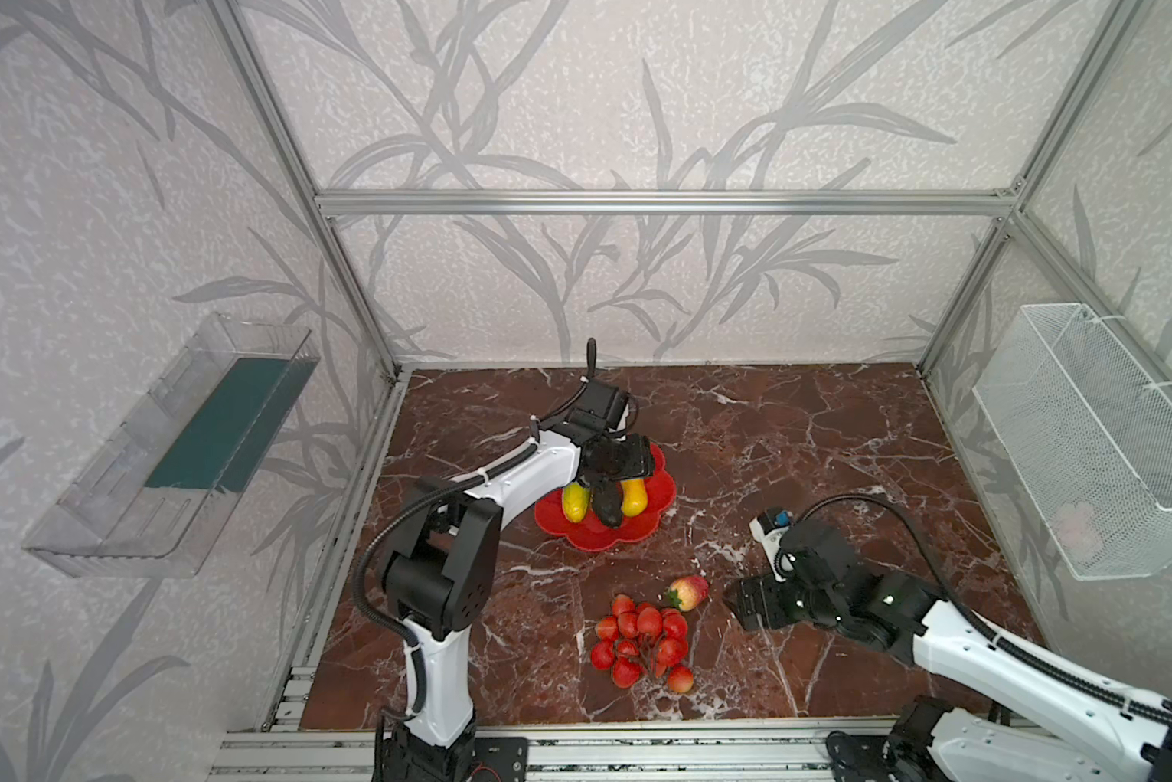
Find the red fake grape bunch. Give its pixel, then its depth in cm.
(636, 640), 83.4 cm
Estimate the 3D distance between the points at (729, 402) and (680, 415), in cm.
11.0
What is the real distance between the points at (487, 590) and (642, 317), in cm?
75.4
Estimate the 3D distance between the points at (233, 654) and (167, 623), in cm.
14.0
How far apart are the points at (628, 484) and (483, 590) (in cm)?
47.5
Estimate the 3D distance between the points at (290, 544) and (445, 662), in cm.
51.9
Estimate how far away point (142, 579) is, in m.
0.655
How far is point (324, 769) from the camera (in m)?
0.768
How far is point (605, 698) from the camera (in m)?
0.816
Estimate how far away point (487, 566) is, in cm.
51.1
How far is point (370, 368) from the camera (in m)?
1.205
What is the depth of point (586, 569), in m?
0.942
